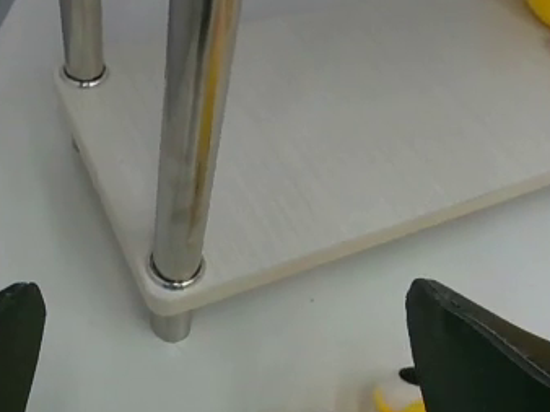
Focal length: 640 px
Q1. how far ahead along the gripper direction is the polished shelf legs located at (202, 52)
If something is missing from the image, reply 'not visible'.
A1. 0.097 m or so.

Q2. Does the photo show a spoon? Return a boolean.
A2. False

